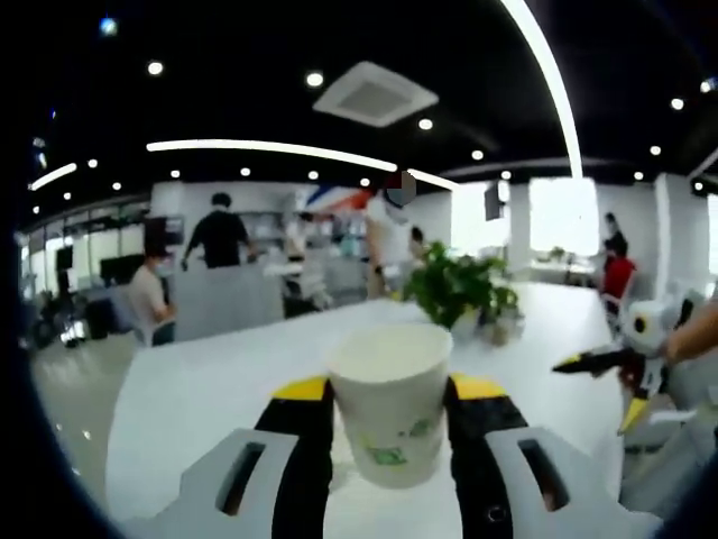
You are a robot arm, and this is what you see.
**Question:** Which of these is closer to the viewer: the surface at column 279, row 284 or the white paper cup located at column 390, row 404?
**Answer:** The white paper cup located at column 390, row 404.

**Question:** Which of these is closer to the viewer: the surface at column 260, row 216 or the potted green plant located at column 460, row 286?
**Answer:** The potted green plant located at column 460, row 286.

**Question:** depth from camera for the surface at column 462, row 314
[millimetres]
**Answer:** 737 mm.

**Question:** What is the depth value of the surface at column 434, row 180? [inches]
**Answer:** 214.5 in.

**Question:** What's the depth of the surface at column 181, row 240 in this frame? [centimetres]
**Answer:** 204.2 cm.

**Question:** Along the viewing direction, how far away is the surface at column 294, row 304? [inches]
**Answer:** 106.5 in.

